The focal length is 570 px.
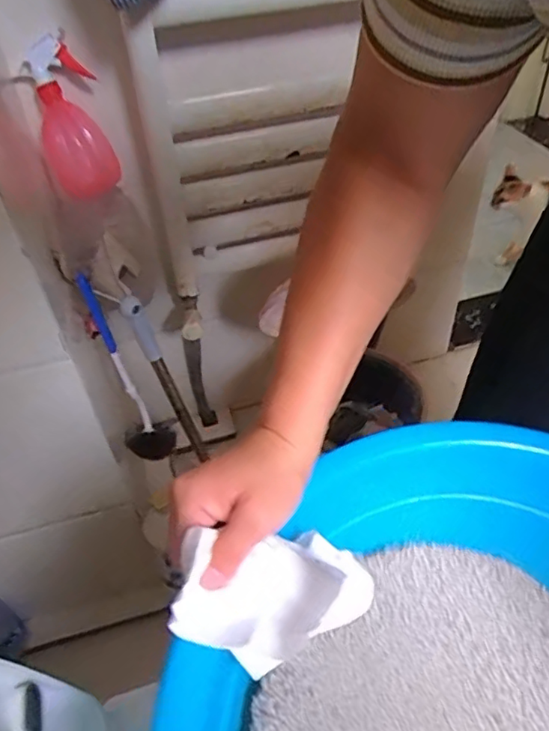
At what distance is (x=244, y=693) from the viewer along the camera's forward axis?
390 millimetres

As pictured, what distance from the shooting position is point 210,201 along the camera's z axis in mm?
885

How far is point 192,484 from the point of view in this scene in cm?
33.8

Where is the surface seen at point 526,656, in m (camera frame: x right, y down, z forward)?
(0.207, 0.239, 0.469)

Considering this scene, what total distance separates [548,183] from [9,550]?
152.3cm

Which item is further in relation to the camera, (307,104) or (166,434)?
(166,434)

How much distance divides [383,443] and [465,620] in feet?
0.552

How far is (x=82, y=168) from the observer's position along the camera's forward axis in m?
0.801

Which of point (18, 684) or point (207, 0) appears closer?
point (18, 684)

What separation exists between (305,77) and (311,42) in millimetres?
45

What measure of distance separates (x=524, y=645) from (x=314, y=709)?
19.3 centimetres

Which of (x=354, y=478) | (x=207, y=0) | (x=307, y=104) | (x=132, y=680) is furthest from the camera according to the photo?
(x=132, y=680)

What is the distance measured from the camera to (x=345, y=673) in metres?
0.427

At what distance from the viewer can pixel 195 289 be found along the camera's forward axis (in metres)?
0.986

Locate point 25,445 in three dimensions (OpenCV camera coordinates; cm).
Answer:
(-31.1, 10.0, 71.3)

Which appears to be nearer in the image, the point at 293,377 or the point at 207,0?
the point at 293,377

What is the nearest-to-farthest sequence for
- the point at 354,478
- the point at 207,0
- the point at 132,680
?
1. the point at 354,478
2. the point at 207,0
3. the point at 132,680

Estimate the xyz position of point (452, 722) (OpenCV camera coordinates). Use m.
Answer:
(0.131, 0.263, 0.420)

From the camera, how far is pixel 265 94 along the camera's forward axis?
2.681 ft

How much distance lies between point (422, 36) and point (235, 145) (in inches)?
23.44

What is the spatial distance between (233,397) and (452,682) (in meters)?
0.880

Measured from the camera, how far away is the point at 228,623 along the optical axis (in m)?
0.322

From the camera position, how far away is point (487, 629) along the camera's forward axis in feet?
1.568
